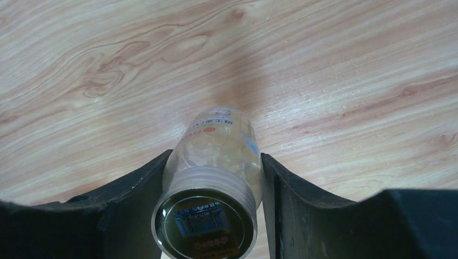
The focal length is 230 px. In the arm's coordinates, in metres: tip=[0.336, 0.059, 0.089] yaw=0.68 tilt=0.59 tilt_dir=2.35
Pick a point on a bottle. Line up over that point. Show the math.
Bottle: at (204, 223)
Going straight down, the gripper lands at: (217, 156)
Offset right in the image ≈ 0.002 m
Offset up in the image ≈ -0.004 m
Image right, in the arm's axes = (cos(yaw), sin(yaw)) = (cos(0.68), sin(0.68)) = (0.778, 0.629)
Image up, in the arm's axes = (-sin(yaw), cos(yaw)) = (-0.629, 0.778)
Move = offset right × image right + offset up × image up = 0.002 × (0.778, 0.629) + (-0.004) × (-0.629, 0.778) = (0.004, -0.002) m
Target = tip + move = (0.336, 0.059) + (0.004, -0.002) = (0.340, 0.057) m
Length of the move = √(0.004² + (-0.002)²) = 0.004 m
Already lined up (within 0.02 m)? 0.004 < 0.02, so yes
